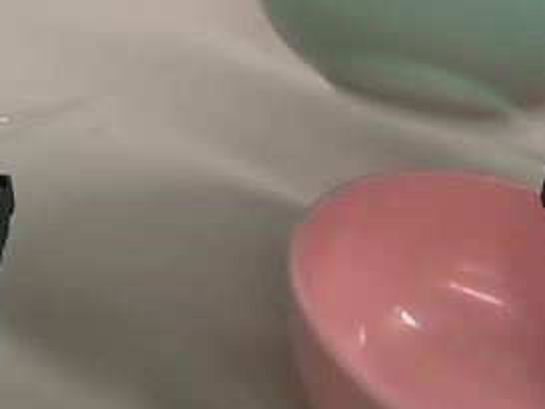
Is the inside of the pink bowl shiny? Yes, it has bright highlights.
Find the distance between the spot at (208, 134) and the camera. 39.6 centimeters
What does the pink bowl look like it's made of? It looks like smooth, glossy plastic or glazed ceramic.
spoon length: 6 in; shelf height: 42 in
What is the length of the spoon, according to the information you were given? The spoon is listed as 6 in long.
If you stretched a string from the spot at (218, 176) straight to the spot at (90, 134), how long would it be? 7.0 centimeters
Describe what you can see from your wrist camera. A glossy pink bowl sits at the lower right, and part of a rounded green object, likely another bowl, is at the upper right. Both are on a pale greyish surface with soft shadows. Small dark parts, probably your gripper's fingertips, show at the left and right edges.
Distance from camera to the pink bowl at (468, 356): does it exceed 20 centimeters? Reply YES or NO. YES
